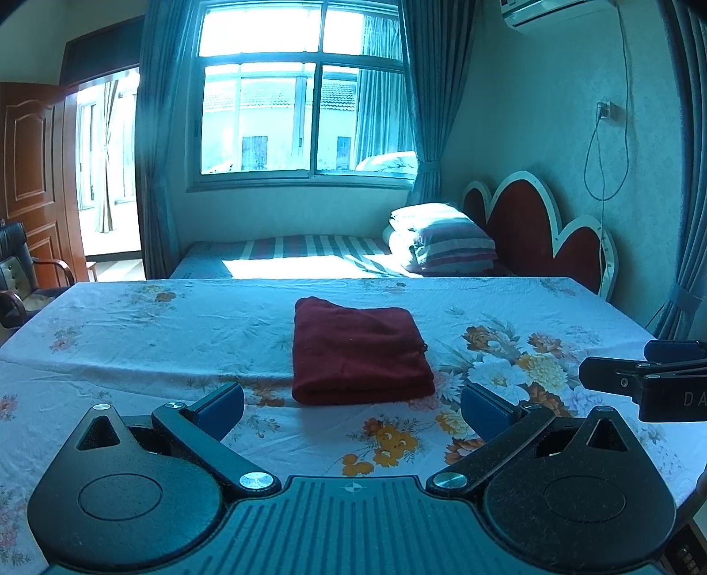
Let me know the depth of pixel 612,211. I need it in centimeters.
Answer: 112.8
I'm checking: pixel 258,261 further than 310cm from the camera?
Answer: nope
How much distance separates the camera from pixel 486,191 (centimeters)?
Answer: 206.2
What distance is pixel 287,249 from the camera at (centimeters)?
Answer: 209.7
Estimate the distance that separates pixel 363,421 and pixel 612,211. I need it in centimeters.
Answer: 147.3
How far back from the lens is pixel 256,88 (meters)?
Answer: 1.928
